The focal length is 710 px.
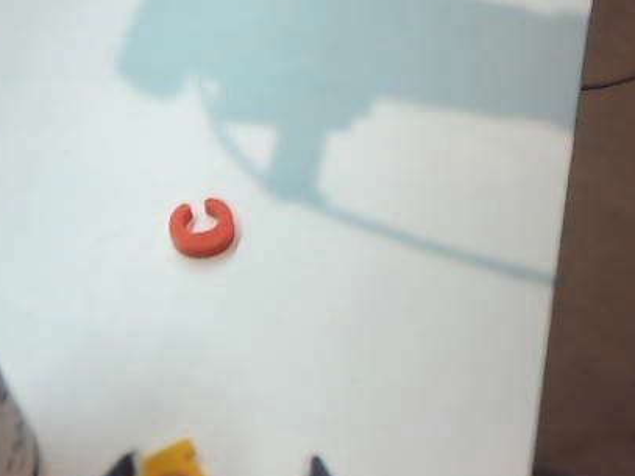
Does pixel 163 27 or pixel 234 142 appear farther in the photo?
pixel 163 27

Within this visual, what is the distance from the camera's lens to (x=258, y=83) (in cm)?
29.9

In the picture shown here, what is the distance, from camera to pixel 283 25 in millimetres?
318

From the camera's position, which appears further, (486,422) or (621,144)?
(621,144)

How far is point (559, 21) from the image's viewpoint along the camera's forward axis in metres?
0.32

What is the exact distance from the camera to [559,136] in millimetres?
284

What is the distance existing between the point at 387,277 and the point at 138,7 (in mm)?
178

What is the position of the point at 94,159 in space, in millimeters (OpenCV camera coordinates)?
(-88, -31, 276)

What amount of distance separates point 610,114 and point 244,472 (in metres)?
1.22

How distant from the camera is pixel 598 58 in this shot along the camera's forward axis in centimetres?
134.0

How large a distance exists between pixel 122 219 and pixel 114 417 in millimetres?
75

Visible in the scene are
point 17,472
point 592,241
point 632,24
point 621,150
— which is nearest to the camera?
point 17,472

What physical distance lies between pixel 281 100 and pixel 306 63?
0.02m

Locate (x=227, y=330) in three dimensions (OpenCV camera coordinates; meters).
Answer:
(-0.031, 0.031, 0.239)

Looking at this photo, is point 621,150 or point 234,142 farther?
point 621,150

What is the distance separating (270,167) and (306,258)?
0.142 feet

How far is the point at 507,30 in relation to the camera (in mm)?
317

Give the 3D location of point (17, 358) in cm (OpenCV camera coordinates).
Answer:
(-9.8, 3.9, 23.2)

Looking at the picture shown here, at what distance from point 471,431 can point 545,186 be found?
0.330ft

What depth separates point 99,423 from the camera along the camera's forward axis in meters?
0.22

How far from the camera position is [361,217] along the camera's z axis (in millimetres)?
264

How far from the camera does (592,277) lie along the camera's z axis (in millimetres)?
1096

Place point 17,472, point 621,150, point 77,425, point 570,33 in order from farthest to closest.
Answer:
point 621,150 → point 570,33 → point 77,425 → point 17,472
